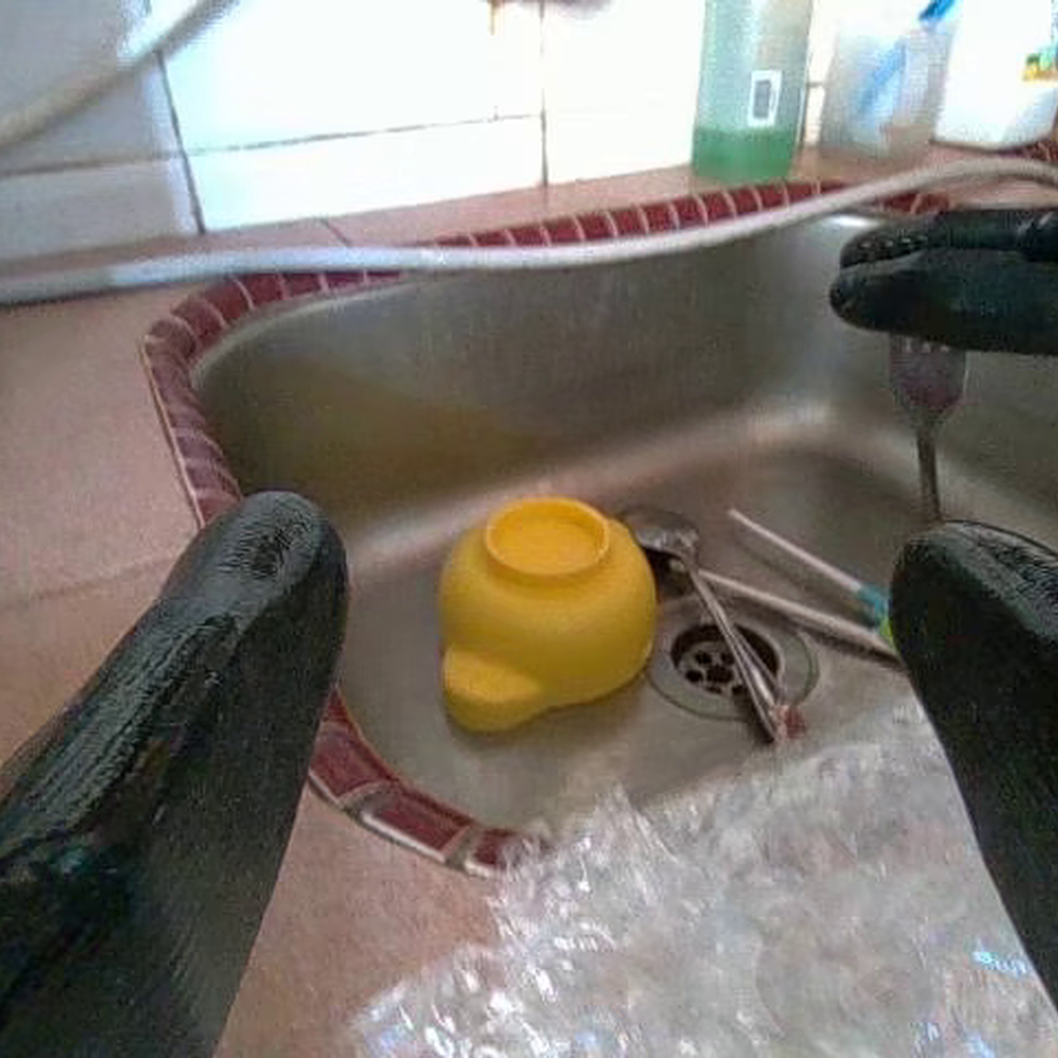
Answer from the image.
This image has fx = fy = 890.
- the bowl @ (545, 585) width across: 9.9 centimeters
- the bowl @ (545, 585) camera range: 38.7 centimeters
